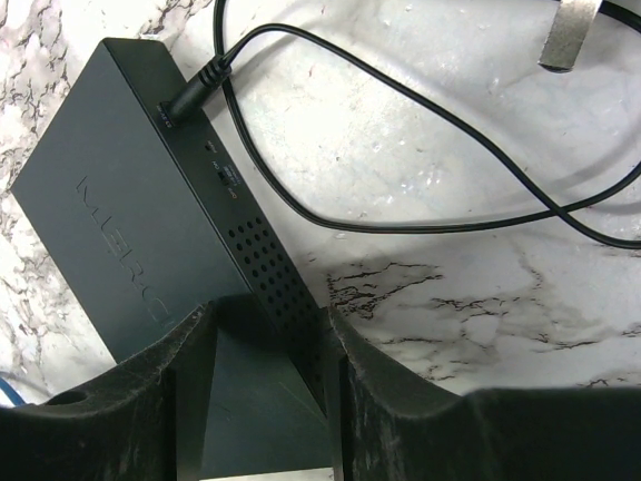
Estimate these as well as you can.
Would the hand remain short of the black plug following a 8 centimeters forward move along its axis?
Nope.
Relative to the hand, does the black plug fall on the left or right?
Left.
